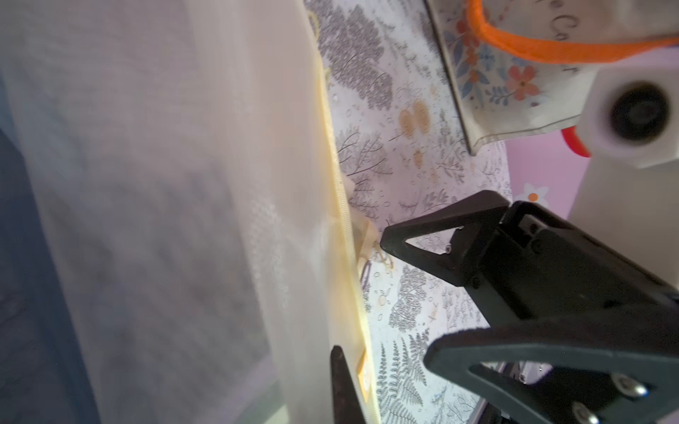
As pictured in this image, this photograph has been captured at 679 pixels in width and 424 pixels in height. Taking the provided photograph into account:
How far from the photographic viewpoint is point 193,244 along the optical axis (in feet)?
0.386

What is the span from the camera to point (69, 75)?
9.4cm

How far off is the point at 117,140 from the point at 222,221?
5.3 cm

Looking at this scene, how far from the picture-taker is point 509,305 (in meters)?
0.136

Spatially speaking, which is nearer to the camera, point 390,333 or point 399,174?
point 390,333

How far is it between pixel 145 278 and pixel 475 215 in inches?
6.88

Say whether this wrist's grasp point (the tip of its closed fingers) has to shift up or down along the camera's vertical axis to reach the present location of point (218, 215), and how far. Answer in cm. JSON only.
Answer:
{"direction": "up", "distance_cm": 5.3}

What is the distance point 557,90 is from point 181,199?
36.7 cm

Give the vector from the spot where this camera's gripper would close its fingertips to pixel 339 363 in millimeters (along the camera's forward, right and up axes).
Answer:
(-14, 3, 5)

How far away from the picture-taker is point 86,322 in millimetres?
92

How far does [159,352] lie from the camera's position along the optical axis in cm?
10.6

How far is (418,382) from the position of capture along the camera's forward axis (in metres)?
0.233

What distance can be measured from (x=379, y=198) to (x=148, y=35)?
17.9cm

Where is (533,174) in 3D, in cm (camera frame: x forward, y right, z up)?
(52.1, 44.6, 9.5)

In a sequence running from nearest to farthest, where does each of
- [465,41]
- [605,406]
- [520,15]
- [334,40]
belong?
[605,406] < [334,40] < [520,15] < [465,41]

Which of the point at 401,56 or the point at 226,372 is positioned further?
the point at 401,56

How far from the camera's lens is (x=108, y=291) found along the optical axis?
9.7 centimetres

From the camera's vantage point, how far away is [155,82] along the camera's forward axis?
0.369ft

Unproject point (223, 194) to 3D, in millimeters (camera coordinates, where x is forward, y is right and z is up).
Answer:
(129, -58, 13)

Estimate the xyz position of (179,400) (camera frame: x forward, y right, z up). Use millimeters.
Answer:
(109, -70, -78)

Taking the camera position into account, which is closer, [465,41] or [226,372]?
[226,372]

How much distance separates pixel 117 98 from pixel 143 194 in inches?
1.57

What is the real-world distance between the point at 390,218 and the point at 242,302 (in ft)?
0.487

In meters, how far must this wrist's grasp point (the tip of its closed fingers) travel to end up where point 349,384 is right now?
0.024

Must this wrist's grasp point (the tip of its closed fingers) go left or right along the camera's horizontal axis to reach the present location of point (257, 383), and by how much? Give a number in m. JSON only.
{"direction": "left", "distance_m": 0.041}

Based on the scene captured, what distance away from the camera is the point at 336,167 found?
183 millimetres

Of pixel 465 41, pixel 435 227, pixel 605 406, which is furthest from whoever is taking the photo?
pixel 465 41
